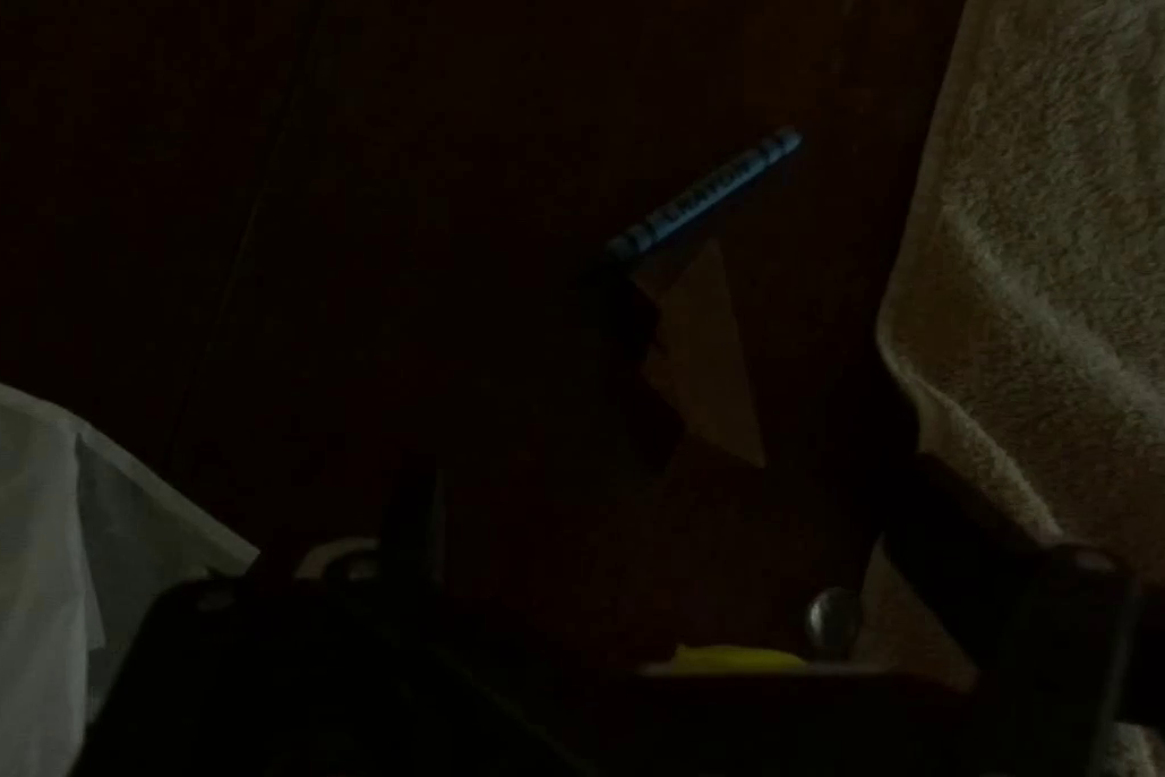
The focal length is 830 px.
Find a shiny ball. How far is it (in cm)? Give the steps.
Pixel: (833, 622)
Edge pixels: (804, 624), (859, 624)
Size in pixels = 859 - 804 = 55 px
Actual size ~ 1.7 cm
Depth = focal length * actual size / size in pixels = 830 * 1.7 / 55 = 25.7 cm
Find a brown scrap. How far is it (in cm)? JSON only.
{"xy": [707, 357], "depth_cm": 21.5}
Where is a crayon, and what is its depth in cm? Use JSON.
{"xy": [707, 195], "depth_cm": 24.3}
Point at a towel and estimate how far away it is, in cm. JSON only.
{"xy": [1085, 188], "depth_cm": 27.4}
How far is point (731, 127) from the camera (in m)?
0.250
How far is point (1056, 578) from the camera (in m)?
0.110
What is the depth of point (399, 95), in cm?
22.6
